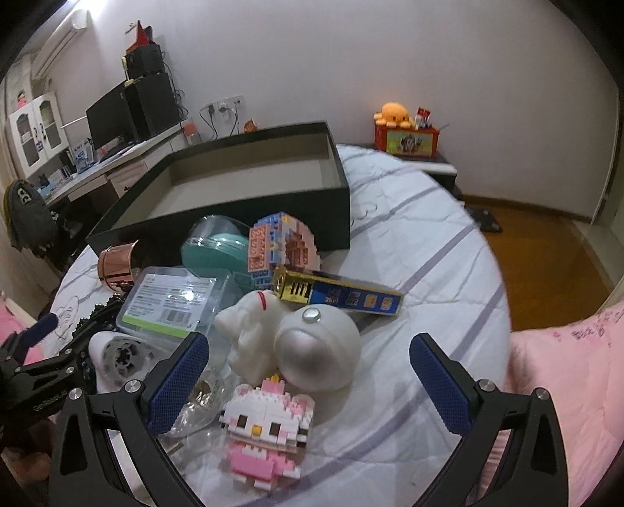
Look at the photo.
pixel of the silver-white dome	column 316, row 351
